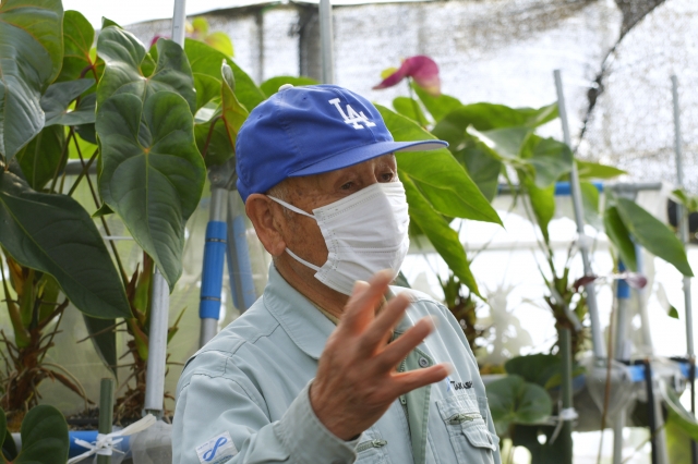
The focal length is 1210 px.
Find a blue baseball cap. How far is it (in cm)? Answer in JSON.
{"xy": [312, 135], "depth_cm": 142.9}
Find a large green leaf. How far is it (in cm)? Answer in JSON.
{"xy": [151, 171], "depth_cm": 175.7}
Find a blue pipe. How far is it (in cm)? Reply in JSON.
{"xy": [213, 270], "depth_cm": 191.6}
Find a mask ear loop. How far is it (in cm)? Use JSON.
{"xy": [287, 248], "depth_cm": 148.7}
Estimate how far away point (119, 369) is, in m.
2.075
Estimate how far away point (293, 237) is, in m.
1.479
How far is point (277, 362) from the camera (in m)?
1.397
